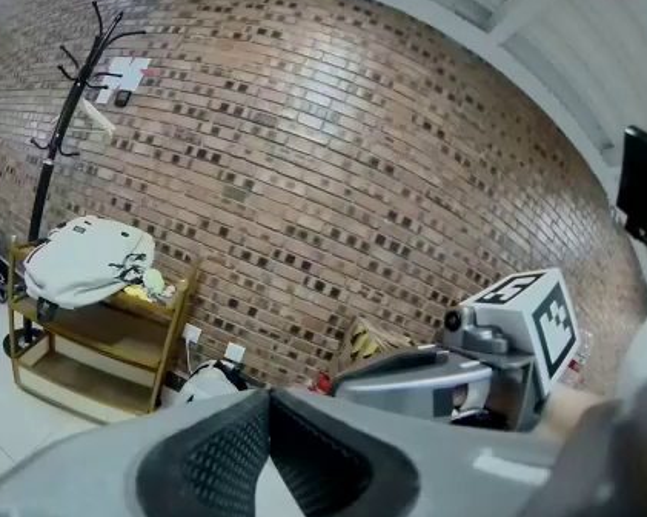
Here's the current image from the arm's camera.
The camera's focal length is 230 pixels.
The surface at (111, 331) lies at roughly 23.8 in from the camera.
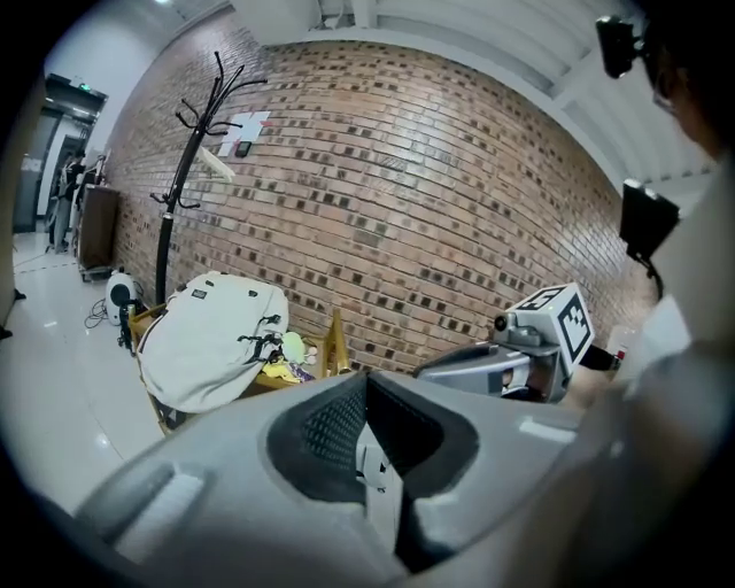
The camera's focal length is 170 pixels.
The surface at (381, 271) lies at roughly 29.2 in from the camera.
